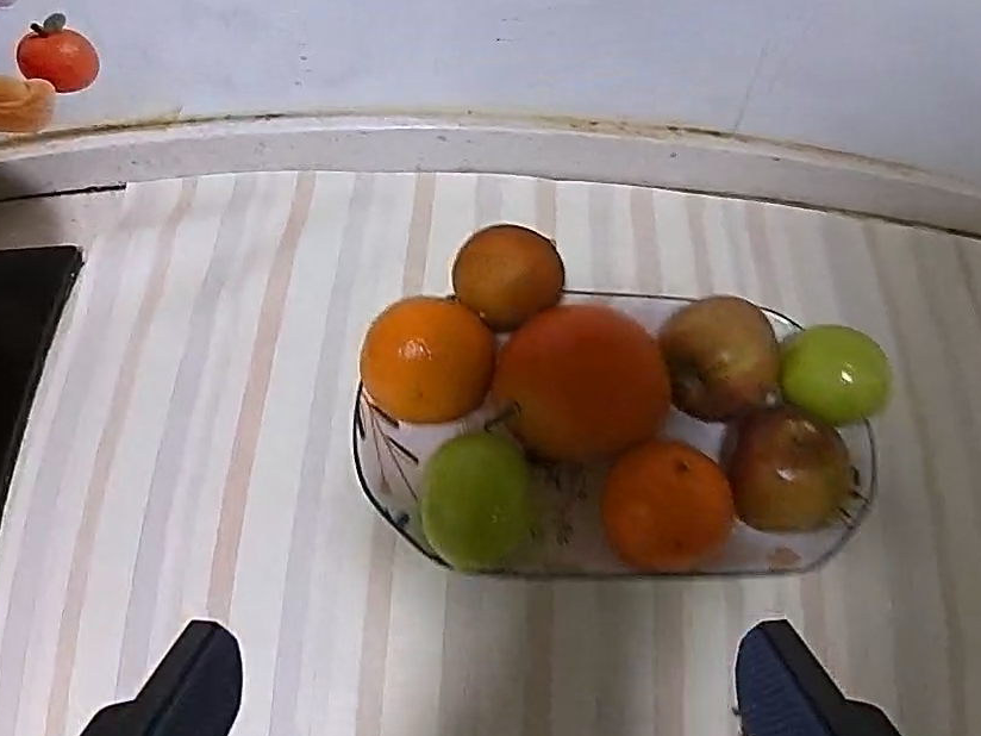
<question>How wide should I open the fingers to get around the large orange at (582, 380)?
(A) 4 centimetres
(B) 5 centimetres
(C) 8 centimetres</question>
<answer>C</answer>
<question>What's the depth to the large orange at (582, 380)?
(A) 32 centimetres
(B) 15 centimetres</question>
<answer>A</answer>
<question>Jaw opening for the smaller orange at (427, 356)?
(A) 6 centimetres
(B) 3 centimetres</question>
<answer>A</answer>
